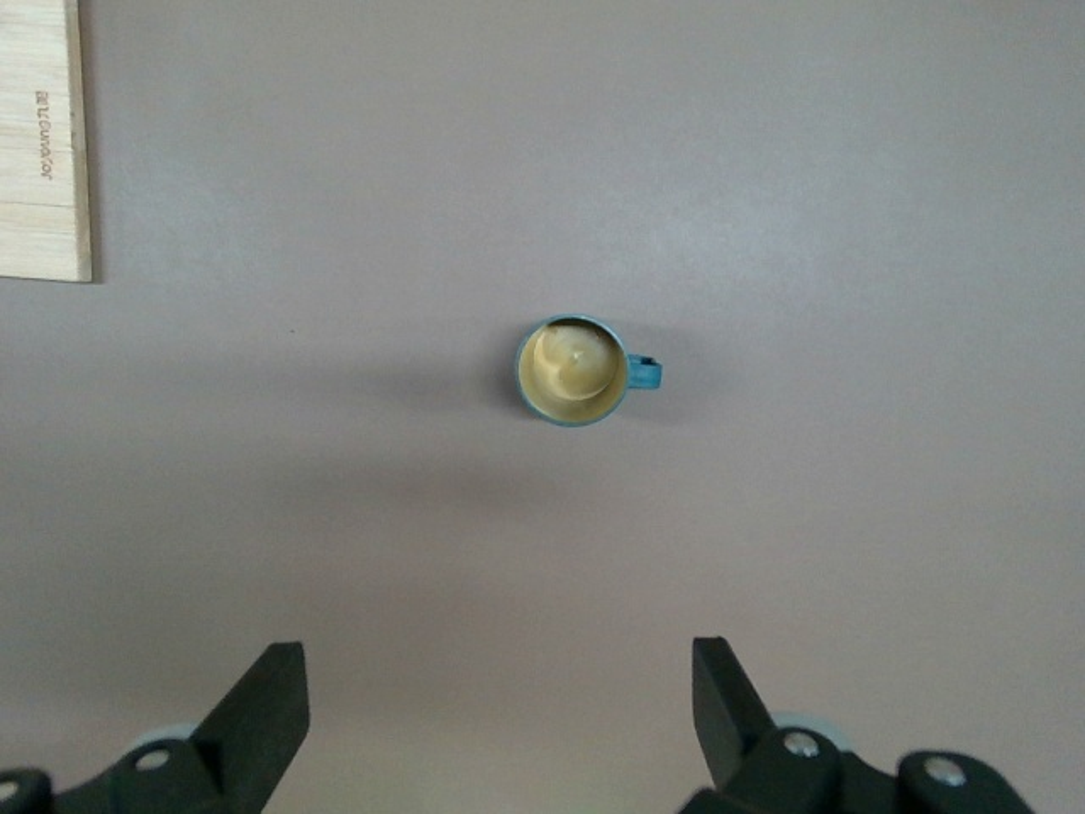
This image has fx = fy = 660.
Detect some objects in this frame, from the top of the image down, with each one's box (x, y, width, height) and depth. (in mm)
- light wooden board: [0, 0, 92, 282], 564 mm
- blue mug: [515, 314, 146, 113], 563 mm

